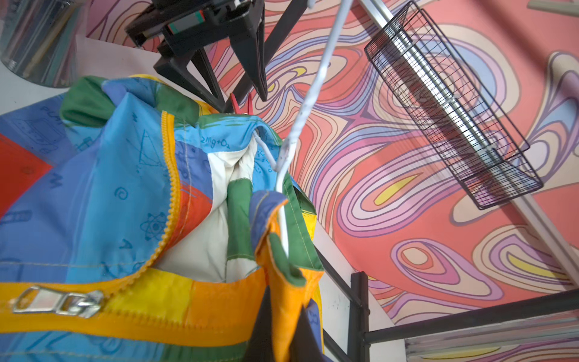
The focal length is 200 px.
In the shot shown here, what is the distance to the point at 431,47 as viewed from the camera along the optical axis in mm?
483

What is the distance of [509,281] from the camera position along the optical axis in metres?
0.541

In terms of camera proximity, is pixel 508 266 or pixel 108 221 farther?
pixel 508 266

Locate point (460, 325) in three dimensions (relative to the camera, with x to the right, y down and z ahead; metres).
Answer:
(0.336, 0.250, 0.376)

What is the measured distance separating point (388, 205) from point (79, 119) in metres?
0.687

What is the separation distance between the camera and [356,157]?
0.628m

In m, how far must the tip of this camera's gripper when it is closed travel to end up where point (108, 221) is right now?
0.102

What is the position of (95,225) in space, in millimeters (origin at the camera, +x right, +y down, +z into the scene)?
(-98, 22, 108)

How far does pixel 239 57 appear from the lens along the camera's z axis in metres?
0.174

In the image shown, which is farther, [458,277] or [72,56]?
[458,277]

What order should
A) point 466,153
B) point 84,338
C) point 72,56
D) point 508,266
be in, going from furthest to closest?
point 508,266 → point 466,153 → point 72,56 → point 84,338

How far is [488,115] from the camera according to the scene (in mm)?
474

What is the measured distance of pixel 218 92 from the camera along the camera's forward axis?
0.251m

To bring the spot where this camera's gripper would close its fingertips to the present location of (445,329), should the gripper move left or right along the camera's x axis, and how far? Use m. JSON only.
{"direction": "right", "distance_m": 0.319}

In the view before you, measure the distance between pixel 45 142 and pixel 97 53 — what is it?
16.28 inches

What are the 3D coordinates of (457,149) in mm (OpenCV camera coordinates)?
(449, -73, 509)

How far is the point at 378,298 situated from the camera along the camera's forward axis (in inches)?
28.08

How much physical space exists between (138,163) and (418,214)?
691mm

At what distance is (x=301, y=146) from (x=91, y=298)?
63.3cm

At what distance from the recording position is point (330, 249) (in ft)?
2.130

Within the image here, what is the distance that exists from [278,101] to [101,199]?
624 mm

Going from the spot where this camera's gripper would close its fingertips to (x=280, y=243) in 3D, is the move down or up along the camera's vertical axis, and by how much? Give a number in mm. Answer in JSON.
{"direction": "up", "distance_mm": 28}

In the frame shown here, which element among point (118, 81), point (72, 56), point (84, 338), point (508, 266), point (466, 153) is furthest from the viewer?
point (508, 266)

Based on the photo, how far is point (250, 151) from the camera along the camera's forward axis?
0.222 m

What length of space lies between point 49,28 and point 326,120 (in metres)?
0.584

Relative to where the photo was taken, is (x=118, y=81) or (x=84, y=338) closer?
(x=84, y=338)

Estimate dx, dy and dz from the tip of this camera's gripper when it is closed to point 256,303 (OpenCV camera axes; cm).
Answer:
(-1.5, 2.0, 3.0)
